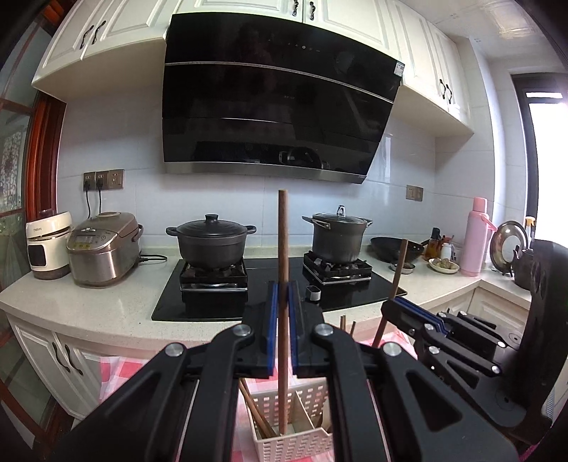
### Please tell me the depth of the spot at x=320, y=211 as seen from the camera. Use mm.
Roughly 1090 mm.

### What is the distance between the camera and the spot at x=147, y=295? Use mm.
Maybe 557 mm.

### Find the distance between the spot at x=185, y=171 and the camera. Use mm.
The depth is 794 mm.

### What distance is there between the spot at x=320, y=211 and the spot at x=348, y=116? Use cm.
49 cm

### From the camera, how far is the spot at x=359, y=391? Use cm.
5 cm, roughly.

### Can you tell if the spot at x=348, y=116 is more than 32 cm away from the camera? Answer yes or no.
yes

